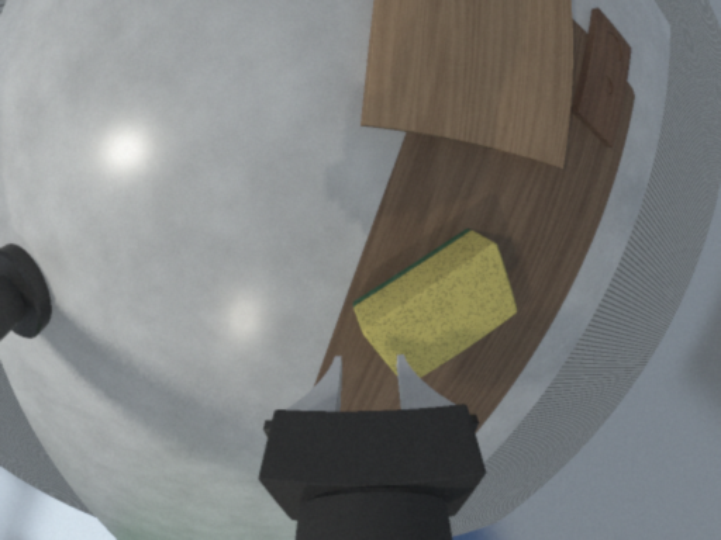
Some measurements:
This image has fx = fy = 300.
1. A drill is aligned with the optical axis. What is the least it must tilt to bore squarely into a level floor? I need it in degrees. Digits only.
26
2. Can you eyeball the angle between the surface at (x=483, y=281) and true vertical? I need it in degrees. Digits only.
90
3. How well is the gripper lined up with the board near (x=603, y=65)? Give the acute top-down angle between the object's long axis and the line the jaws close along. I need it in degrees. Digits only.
69
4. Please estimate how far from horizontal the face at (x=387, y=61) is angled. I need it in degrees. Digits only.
0
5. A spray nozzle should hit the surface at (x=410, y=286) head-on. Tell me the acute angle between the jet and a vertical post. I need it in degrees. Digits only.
90
